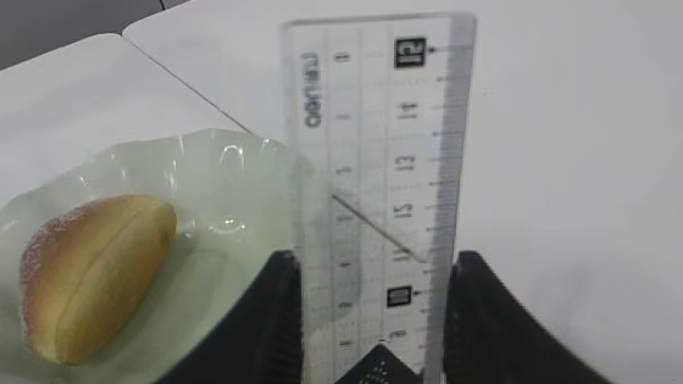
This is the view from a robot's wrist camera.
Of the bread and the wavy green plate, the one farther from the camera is the wavy green plate.
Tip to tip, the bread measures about 103 millimeters.
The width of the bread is 69 millimeters.
